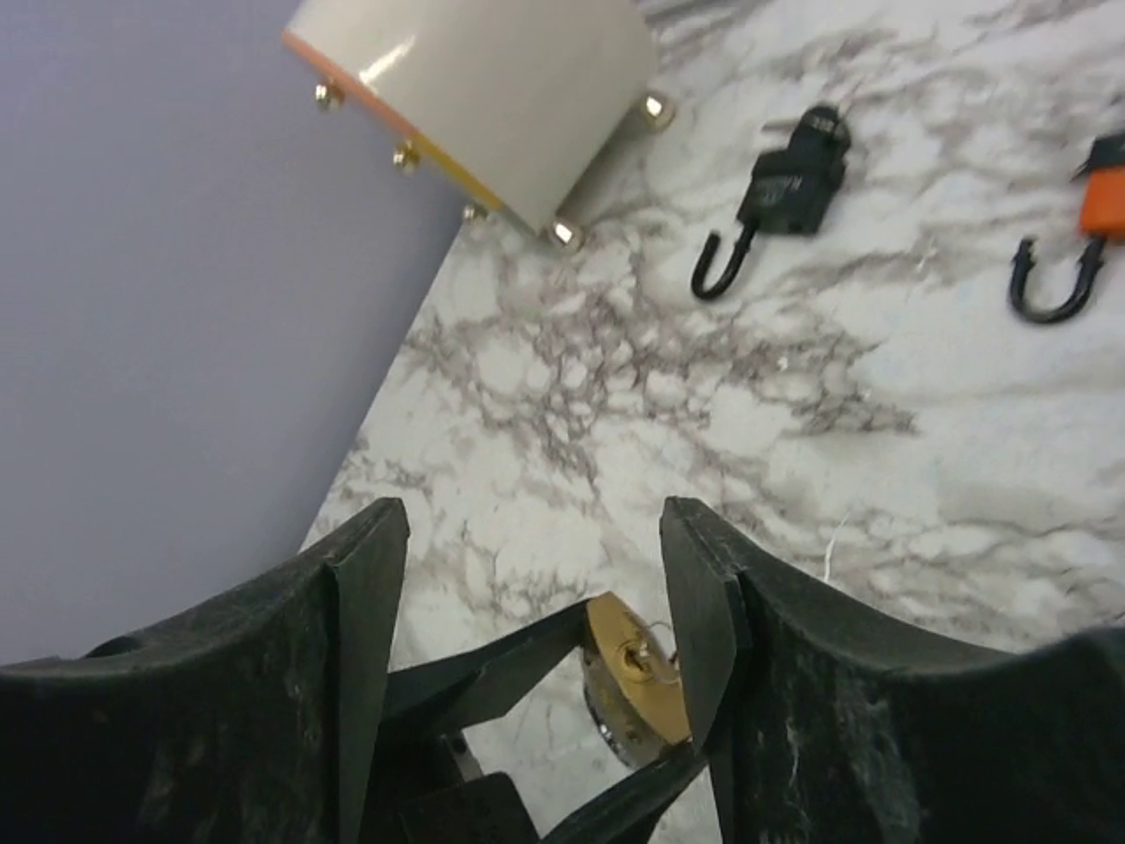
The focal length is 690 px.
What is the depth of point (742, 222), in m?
0.446
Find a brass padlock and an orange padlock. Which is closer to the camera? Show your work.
Brass padlock: pixel (635, 690), depth ≈ 19.9 cm
Orange padlock: pixel (1095, 203), depth ≈ 29.8 cm
Depths: 19.9 < 29.8
Closer to the camera: brass padlock
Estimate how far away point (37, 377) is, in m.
0.597
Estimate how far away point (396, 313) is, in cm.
77.6
